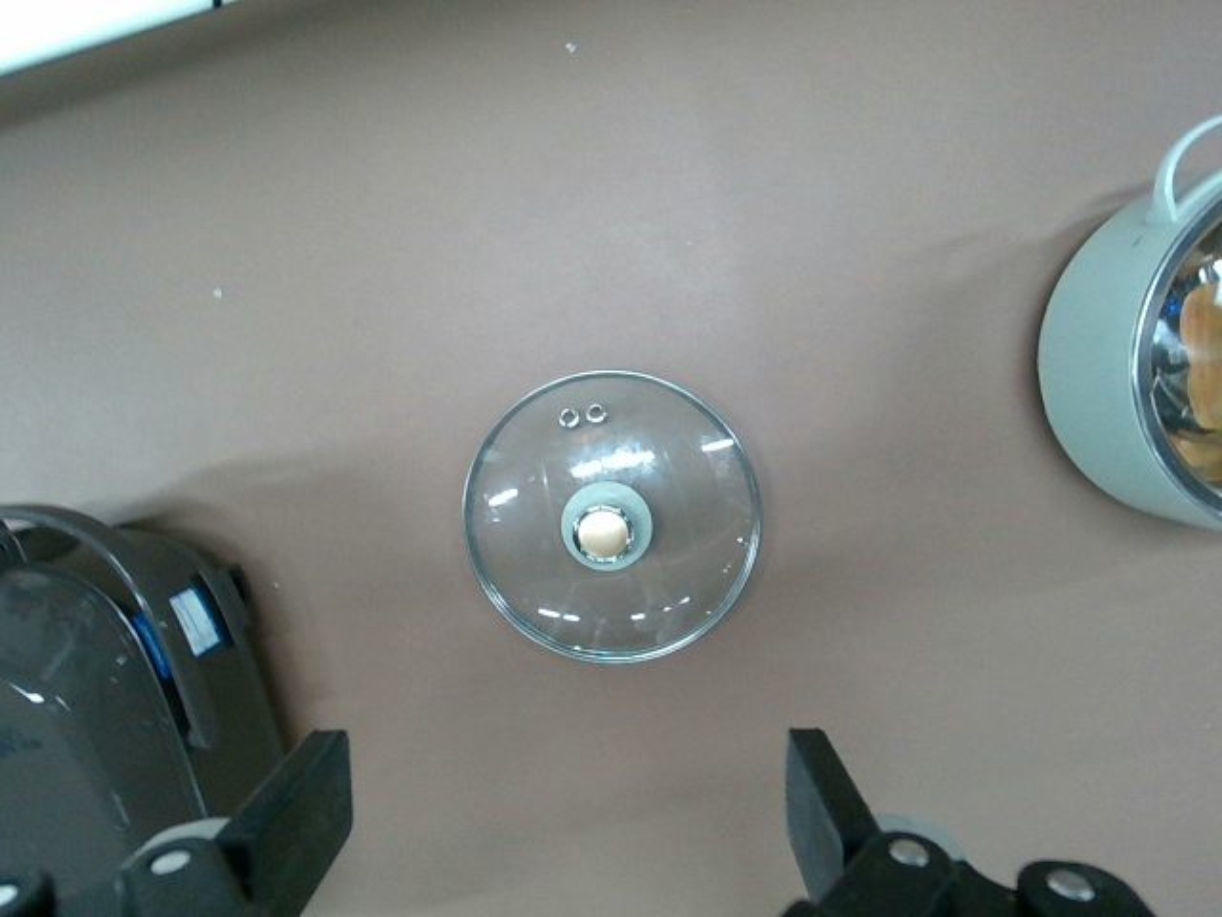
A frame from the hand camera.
<question>narrower than 50 cm, the lid seen at (613,495)? Answer in JSON.</question>
<answer>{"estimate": true}</answer>
<question>What depth would a depth sensor at the camera report for the lid seen at (613,495) in centimetres? Round it. Answer in JSON.</question>
<answer>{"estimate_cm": 56}</answer>
